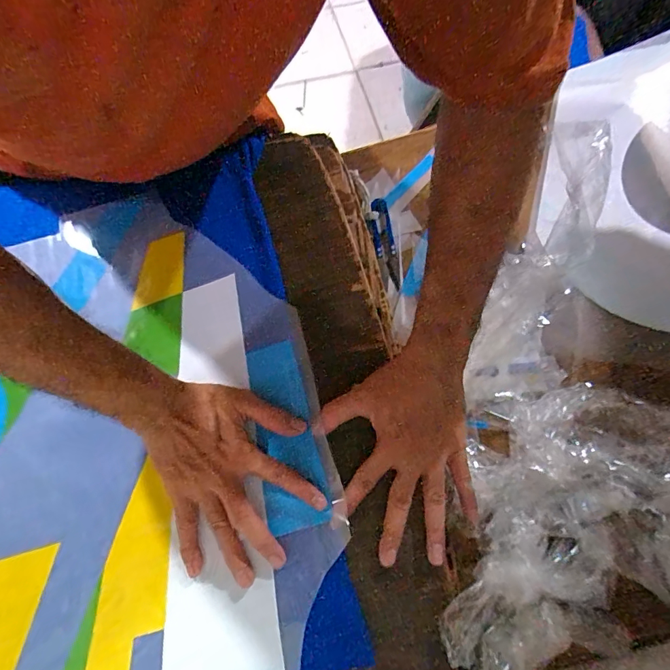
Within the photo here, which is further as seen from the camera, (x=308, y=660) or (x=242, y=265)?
(x=242, y=265)

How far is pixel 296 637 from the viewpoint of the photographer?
0.346 meters

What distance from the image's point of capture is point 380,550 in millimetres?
361

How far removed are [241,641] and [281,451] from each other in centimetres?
15.9

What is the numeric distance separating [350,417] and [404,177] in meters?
0.326

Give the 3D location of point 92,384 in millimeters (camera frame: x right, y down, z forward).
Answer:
(-188, 38, 318)

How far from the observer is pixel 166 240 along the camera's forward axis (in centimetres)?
46.1

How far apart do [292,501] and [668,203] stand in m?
0.495

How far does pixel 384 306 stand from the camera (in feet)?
1.498

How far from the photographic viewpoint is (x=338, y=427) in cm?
38.3

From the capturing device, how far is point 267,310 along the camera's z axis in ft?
1.438

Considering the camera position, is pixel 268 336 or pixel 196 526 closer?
pixel 196 526

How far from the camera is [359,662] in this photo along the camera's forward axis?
0.338 metres

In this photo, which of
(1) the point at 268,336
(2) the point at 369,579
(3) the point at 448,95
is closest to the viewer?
(3) the point at 448,95

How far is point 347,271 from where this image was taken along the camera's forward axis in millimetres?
462

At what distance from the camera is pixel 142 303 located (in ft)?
1.456

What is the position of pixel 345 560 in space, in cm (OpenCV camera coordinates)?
(0.9, 19.8, 35.9)

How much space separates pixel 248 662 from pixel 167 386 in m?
0.243

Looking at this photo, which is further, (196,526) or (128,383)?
(196,526)

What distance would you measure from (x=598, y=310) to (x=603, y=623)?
0.298m

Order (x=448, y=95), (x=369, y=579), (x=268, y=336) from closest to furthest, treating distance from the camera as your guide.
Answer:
(x=448, y=95) < (x=369, y=579) < (x=268, y=336)

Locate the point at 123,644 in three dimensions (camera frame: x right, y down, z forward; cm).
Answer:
(-18.1, 26.5, 35.0)

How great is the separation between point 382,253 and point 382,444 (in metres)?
0.234
